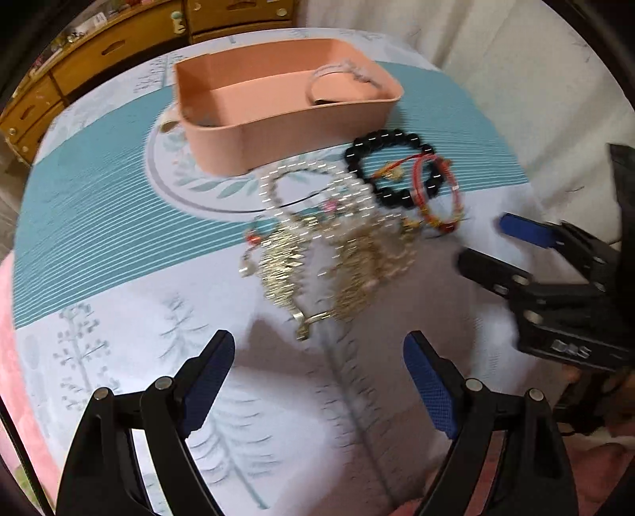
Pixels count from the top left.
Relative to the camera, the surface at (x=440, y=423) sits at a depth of 7cm.
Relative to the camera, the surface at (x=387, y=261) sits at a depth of 16cm.
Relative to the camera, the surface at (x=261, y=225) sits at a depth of 16cm.
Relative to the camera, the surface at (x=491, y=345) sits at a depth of 16cm.
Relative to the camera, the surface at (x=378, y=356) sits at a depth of 14cm.
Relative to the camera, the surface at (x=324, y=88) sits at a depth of 20cm.
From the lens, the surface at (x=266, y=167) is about 17cm away.
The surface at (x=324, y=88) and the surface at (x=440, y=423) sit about 28cm from each other.
